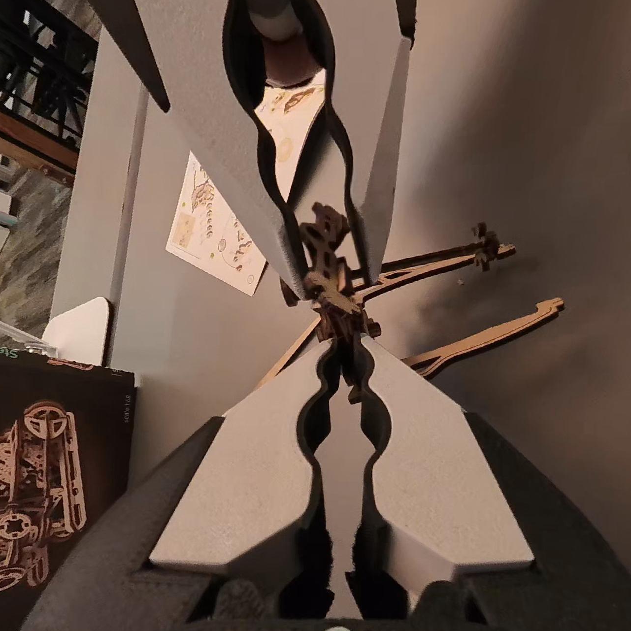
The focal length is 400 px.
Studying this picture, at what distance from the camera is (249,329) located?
27.8cm

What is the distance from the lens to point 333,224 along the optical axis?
5.44 inches

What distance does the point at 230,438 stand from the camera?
0.290 feet

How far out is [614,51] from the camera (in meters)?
0.177

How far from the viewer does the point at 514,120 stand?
0.649 ft

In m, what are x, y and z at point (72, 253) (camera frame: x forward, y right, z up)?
(0.539, -0.294, 0.066)

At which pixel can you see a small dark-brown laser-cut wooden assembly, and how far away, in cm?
(330, 284), 12.9 cm

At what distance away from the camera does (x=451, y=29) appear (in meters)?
0.242

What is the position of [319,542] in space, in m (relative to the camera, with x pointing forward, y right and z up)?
(0.189, 0.003, -0.119)

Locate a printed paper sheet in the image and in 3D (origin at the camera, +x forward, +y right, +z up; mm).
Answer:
[215,241], at (332, -75, 51)

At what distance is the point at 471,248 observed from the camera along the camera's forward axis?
0.146 m

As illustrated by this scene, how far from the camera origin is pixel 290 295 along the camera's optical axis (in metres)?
0.144
